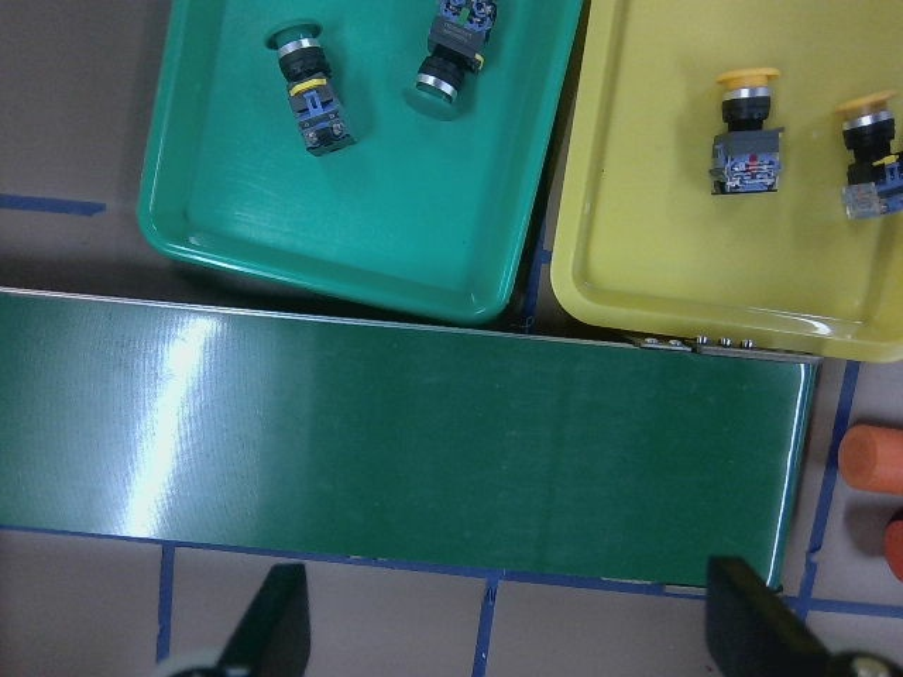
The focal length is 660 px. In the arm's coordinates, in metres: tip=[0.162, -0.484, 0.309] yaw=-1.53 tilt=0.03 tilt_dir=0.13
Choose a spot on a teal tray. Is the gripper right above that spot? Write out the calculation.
Teal tray: at (409, 219)
Spot straight below the gripper: (476, 400)
Offset right in the image ≈ -0.042 m
Offset up in the image ≈ 0.117 m
Image right, in the arm's axes = (cos(yaw), sin(yaw)) = (cos(-1.53), sin(-1.53)) = (0.041, -0.999)
Image up, in the arm's axes = (-sin(yaw), cos(yaw)) = (0.999, 0.041)
Move = offset right · image right + offset up · image up = -0.042 · (0.041, -0.999) + 0.117 · (0.999, 0.041) = (0.115, 0.047) m
New position = tip + move = (0.162, -0.484) + (0.115, 0.047) = (0.277, -0.437) m
Length of the move = √(0.115² + 0.047²) = 0.124 m
Lined up (within 0.02 m)? 0.124 ≥ 0.02, so no
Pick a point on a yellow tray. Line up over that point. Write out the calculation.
Yellow tray: at (656, 254)
Spot straight below the gripper: (476, 400)
Offset right in the image ≈ 0.129 m
Offset up in the image ≈ 0.090 m
Image right, in the arm's axes = (cos(yaw), sin(yaw)) = (cos(-1.53), sin(-1.53)) = (0.041, -0.999)
Image up, in the arm's axes = (-sin(yaw), cos(yaw)) = (0.999, 0.041)
Move = offset right · image right + offset up · image up = 0.129 · (0.041, -0.999) + 0.090 · (0.999, 0.041) = (0.095, -0.125) m
New position = tip + move = (0.162, -0.484) + (0.095, -0.125) = (0.257, -0.609) m
Length of the move = √(0.095² + (-0.125)²) = 0.157 m
Lined up before moving (within 0.02 m)? 0.157 ≥ 0.02, so no
